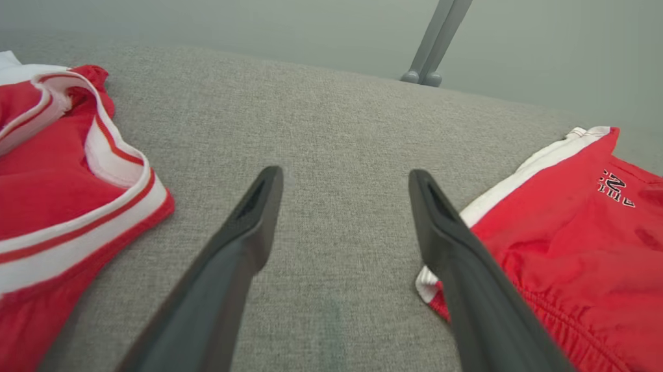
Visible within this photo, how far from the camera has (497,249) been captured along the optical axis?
18.7 centimetres

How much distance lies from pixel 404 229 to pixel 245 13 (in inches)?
18.03

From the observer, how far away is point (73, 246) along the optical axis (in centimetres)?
11.3

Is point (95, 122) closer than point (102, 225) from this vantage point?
No

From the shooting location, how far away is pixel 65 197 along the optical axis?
4.90 inches

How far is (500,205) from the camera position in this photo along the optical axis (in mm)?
208

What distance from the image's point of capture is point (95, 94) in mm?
169

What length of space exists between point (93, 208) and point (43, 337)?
0.049m

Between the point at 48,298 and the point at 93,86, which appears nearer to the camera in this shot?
the point at 48,298

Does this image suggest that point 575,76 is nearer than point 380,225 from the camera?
No

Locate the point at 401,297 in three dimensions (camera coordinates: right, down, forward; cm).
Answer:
(3.5, 5.5, 16.0)

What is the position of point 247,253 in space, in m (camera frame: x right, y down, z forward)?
(-0.021, 0.017, 0.080)

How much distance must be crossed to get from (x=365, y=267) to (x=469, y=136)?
16.8 cm

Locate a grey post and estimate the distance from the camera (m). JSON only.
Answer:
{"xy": [453, 4], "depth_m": 0.520}

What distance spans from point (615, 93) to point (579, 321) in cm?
82.6

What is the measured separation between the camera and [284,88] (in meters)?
0.252

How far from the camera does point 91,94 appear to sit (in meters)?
0.181

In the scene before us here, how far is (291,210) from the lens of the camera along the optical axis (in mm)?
175
